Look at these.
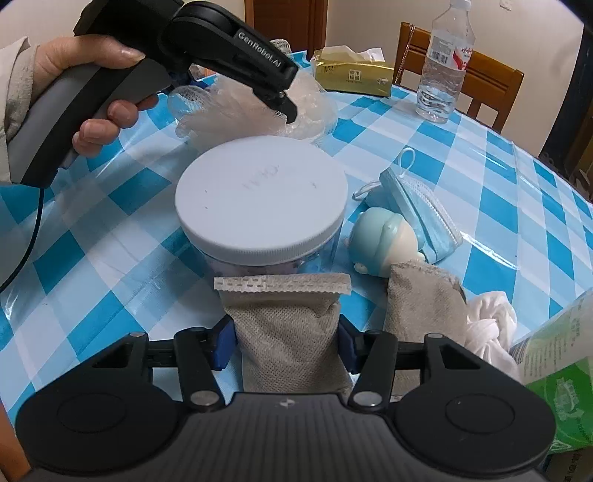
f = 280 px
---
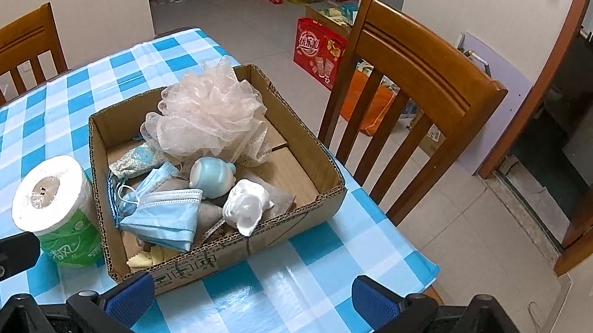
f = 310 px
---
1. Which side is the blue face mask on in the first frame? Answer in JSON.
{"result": "right"}
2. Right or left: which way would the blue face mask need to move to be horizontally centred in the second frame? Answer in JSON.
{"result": "right"}
